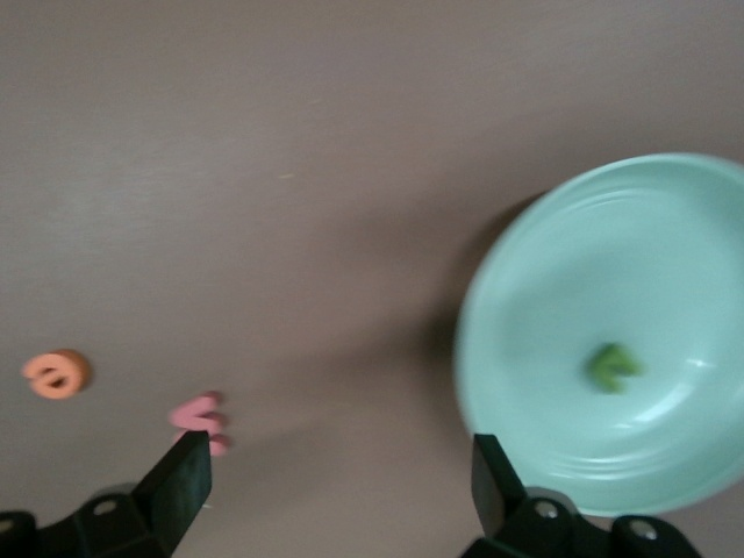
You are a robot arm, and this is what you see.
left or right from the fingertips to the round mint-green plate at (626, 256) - Right.
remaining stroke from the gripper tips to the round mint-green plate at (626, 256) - 8.5 centimeters.
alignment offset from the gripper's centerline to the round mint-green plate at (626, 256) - Right 14.8 centimeters and up 6.3 centimeters.
